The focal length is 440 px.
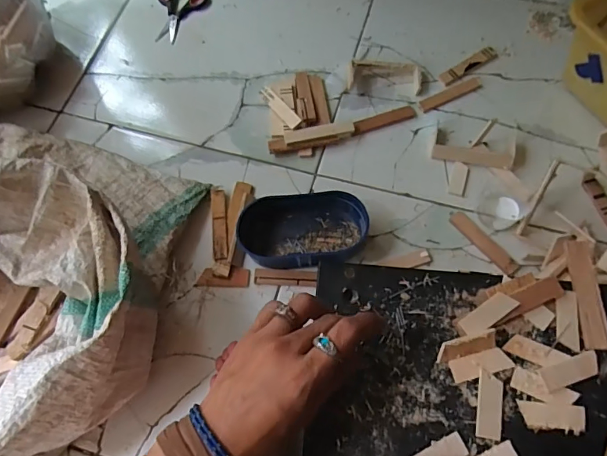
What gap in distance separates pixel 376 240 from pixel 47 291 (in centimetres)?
41.3

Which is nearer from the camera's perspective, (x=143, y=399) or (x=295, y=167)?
(x=143, y=399)

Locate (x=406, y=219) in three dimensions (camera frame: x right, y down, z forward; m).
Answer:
(0.134, -0.011, 0.571)

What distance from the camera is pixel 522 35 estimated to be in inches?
26.14

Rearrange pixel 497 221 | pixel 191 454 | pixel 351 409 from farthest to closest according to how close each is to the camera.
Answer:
pixel 497 221 > pixel 351 409 > pixel 191 454

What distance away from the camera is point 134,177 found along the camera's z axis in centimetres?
58.0

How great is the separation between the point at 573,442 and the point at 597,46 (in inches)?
17.47

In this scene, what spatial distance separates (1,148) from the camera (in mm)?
596

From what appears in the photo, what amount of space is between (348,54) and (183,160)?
0.298m

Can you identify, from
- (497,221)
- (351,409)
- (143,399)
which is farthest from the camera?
(497,221)

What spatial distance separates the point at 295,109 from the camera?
0.622 meters

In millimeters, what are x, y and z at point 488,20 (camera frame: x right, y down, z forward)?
(286, -320, 677)

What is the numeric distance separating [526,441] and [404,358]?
11.5 centimetres

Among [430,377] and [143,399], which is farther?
[143,399]

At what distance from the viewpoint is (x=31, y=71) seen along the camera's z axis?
61.3cm

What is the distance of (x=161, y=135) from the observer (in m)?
0.643

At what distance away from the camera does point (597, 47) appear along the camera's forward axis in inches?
20.64

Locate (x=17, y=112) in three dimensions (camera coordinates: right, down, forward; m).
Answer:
(-0.408, -0.165, 0.627)

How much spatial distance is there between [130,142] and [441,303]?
27.63 inches

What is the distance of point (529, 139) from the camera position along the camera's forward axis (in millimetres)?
604

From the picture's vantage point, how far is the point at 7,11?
602 mm

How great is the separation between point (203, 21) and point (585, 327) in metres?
0.665

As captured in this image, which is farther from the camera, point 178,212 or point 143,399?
point 178,212
